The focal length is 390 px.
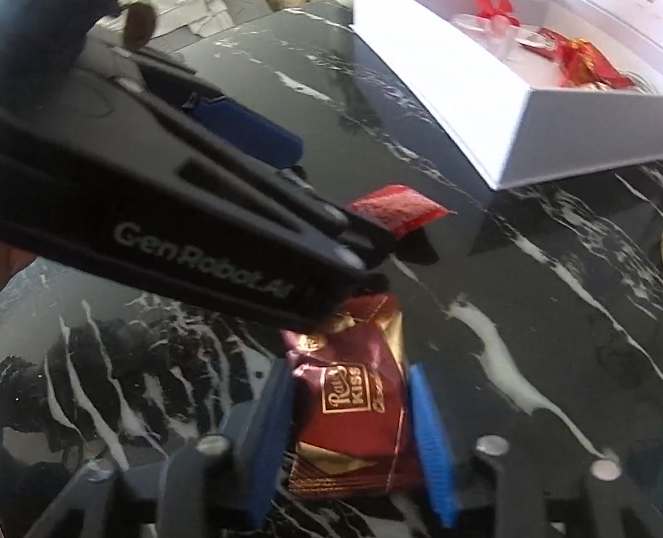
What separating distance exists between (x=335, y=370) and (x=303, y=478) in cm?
3.4

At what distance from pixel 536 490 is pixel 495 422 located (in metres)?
0.06

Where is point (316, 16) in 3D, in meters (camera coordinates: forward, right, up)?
(0.321, -0.017, 0.245)

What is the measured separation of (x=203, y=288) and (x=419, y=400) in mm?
64

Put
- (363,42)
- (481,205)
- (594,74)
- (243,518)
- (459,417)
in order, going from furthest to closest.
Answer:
1. (363,42)
2. (594,74)
3. (481,205)
4. (459,417)
5. (243,518)

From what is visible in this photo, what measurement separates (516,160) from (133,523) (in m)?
0.20

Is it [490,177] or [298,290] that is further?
[490,177]

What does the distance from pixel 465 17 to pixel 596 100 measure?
199 millimetres

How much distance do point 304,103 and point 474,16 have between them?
0.20m

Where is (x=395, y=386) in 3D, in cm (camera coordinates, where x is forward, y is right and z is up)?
(10.9, 1.9, -3.5)

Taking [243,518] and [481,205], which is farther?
[481,205]

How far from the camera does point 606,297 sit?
0.466ft

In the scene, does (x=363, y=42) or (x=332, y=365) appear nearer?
(x=332, y=365)

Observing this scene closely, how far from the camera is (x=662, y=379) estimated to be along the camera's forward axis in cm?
11.7

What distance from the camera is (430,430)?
0.09 metres

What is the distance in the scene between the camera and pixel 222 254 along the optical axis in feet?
0.22

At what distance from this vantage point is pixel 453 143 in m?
0.20

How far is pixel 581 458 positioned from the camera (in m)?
0.11

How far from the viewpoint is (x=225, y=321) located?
14.5cm

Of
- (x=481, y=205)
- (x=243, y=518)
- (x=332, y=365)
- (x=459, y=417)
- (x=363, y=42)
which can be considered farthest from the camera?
(x=363, y=42)

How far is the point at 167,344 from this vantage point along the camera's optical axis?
0.14 meters

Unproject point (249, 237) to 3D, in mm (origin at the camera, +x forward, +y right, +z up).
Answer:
(68, -15, 6)

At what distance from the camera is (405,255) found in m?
0.16
